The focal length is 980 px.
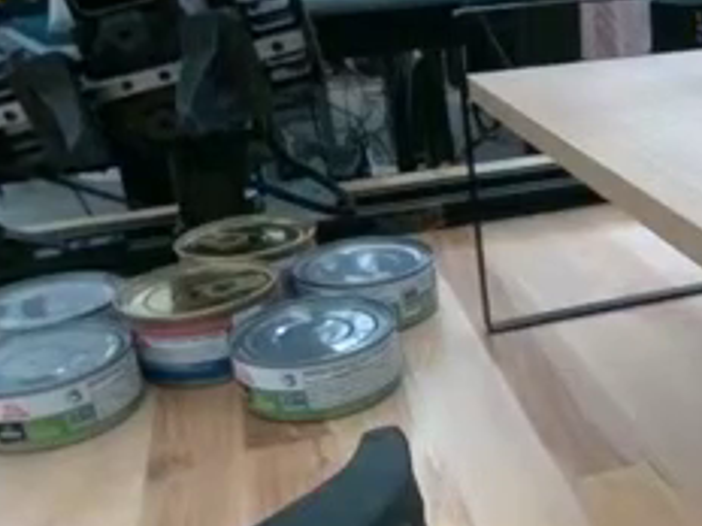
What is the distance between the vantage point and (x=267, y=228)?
674 mm

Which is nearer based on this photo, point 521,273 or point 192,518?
point 192,518

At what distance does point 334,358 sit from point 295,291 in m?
0.11

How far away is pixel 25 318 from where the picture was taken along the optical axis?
602mm

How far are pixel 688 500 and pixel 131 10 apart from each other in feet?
1.25

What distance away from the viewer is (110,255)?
0.75 metres

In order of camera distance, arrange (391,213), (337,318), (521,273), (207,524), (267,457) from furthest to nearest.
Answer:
(391,213) > (521,273) > (337,318) > (267,457) > (207,524)

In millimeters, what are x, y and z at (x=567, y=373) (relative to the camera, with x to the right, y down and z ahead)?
(113, 58, 506)

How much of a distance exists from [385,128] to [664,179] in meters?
1.28

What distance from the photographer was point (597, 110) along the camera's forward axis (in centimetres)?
41.0

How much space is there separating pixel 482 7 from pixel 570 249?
531 millimetres

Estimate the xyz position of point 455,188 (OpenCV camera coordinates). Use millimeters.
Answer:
(86, -60, 807)

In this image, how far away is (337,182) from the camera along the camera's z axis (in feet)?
2.71

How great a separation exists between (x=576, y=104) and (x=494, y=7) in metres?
0.76

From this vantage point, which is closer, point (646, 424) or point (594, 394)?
point (646, 424)

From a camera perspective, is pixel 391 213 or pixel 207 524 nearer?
pixel 207 524

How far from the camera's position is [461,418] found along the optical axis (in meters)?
0.48

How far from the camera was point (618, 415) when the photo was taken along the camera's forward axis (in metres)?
0.45

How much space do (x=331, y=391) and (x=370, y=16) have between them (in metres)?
0.70

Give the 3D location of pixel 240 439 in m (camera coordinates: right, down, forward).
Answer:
(-0.050, 0.085, 0.493)

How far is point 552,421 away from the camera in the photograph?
18.13 inches

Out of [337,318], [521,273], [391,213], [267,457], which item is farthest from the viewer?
[391,213]

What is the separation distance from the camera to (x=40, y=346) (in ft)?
1.83
